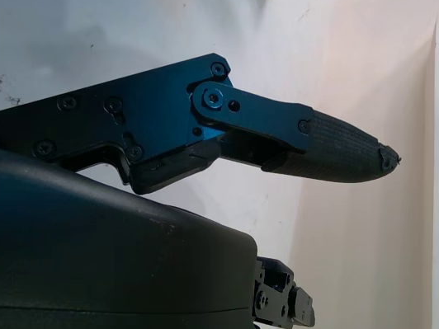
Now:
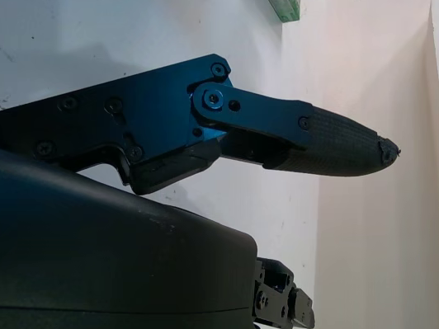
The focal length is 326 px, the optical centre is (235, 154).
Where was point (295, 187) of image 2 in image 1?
[278, 187]
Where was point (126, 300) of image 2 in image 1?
on the gripper
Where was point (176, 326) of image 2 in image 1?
on the gripper
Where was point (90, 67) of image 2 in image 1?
[58, 35]
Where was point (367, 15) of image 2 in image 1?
[374, 24]
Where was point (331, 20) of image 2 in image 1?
[337, 25]
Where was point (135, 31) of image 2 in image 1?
[114, 7]
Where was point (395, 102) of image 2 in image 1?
[391, 115]
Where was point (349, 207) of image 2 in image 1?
[332, 214]
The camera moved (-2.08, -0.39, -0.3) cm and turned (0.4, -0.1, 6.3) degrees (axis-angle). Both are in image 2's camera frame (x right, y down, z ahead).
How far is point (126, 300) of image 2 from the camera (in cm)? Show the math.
Match in image 1: it moves with the camera, so can't triangulate
Depth by eye ≈ 6.0 cm
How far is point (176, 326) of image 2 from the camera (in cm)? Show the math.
Match in image 1: it moves with the camera, so can't triangulate
Depth by eye ≈ 6.8 cm
